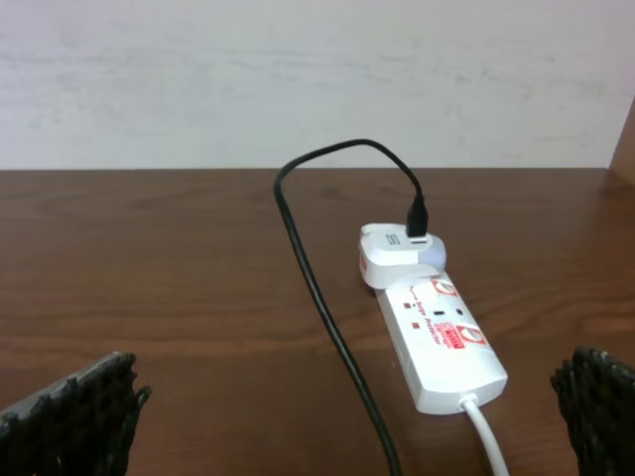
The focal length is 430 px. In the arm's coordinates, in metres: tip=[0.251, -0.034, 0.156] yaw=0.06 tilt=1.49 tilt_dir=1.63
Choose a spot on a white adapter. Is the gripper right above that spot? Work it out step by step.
White adapter: at (396, 251)
Where the gripper would land: below the picture
Offset right in the picture ≈ 0.048 m
Offset up in the picture ≈ 0.228 m
Picture right, in the arm's axes = (cos(yaw), sin(yaw)) = (cos(0.06), sin(0.06)) = (0.998, 0.060)
Picture up, in the arm's axes = (-sin(yaw), cos(yaw)) = (-0.060, 0.998)
Move = offset right × picture right + offset up × picture up = 0.048 × (0.998, 0.060) + 0.228 × (-0.060, 0.998) = (0.034, 0.230) m
Target = tip + move = (0.251, -0.034) + (0.034, 0.230) = (0.285, 0.196) m
Distance to move = √(0.034² + 0.230²) = 0.232 m
Lined up (within 0.02 m)? 0.232 ≥ 0.02, so no
